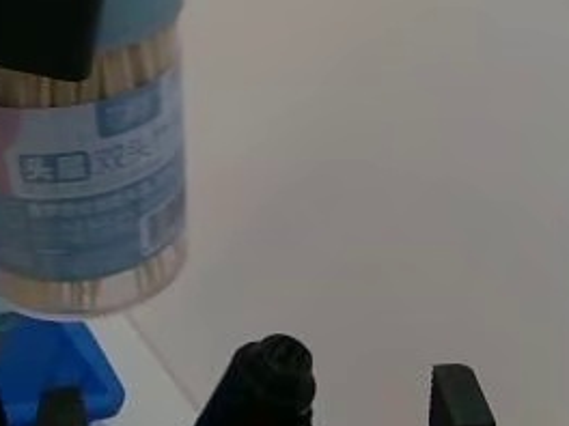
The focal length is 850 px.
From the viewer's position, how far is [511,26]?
43.5cm

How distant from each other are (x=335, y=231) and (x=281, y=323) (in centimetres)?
7.0

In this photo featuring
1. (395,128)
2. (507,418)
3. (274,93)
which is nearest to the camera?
(507,418)

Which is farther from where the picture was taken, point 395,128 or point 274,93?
point 274,93

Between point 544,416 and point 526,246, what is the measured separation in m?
0.080

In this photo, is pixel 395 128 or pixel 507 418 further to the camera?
pixel 395 128

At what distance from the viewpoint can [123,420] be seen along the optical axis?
20.17 inches

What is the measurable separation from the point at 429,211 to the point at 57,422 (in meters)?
0.337

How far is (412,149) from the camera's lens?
47.2cm

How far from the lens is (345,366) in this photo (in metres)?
0.499

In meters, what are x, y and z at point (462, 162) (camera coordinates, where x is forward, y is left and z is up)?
(0.452, -0.093, 0.027)

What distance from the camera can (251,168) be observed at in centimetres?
55.2

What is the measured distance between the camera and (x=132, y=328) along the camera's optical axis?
23.37 inches

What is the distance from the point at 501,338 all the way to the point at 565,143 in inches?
4.02

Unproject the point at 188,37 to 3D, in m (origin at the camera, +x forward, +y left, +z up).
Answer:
(0.598, 0.069, 0.126)

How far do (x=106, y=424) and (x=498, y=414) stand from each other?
0.221m

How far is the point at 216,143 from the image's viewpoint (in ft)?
1.880

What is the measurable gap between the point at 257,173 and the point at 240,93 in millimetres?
56

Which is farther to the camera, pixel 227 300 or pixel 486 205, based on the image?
pixel 227 300

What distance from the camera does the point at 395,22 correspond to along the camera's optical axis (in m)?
0.482

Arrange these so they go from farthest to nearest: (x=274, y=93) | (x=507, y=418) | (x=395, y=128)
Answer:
(x=274, y=93), (x=395, y=128), (x=507, y=418)

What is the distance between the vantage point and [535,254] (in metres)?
0.425

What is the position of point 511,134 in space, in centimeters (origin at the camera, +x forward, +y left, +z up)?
(43.4, -11.5, 4.0)
